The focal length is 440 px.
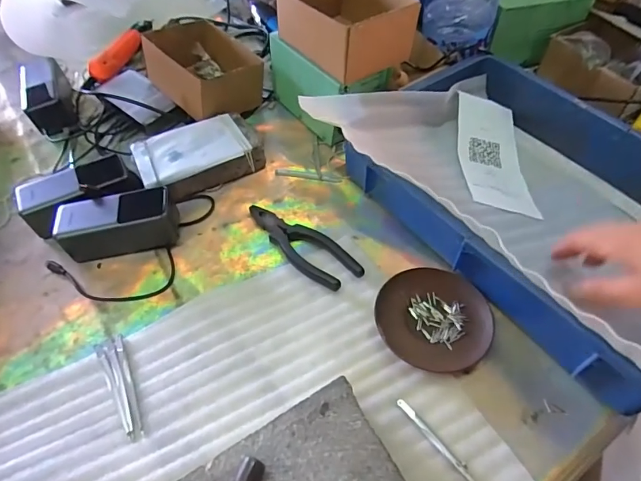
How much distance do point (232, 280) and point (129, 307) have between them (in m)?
0.116

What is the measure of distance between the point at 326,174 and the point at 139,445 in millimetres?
386

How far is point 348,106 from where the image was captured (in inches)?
21.03

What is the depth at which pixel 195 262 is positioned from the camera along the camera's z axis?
1.684 feet

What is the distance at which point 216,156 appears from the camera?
0.564 meters

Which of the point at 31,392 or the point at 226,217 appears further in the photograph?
the point at 226,217

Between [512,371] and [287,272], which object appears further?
[287,272]

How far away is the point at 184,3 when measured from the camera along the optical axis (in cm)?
87.5

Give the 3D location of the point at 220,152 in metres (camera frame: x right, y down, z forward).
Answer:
(-0.131, -0.115, 0.567)

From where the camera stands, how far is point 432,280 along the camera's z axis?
1.597 feet

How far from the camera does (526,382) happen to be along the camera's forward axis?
1.384 feet

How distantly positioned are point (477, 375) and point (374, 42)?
0.386 metres

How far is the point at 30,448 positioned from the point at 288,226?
0.340 metres

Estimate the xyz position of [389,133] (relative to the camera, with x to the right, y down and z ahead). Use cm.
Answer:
(8.6, -13.5, 55.5)

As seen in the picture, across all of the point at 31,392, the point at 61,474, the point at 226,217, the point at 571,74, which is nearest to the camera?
the point at 61,474

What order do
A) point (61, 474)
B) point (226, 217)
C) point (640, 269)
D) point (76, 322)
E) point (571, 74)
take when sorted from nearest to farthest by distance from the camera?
point (640, 269) < point (61, 474) < point (76, 322) < point (226, 217) < point (571, 74)

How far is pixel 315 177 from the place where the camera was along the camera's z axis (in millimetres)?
595

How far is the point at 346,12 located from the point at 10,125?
54.9 cm

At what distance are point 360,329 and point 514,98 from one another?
1.384 feet

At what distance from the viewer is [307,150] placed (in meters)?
0.626

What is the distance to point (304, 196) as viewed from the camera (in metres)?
0.576

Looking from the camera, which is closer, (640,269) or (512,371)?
(640,269)

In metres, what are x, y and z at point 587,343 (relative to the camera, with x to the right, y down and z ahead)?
(0.225, 0.087, 0.372)
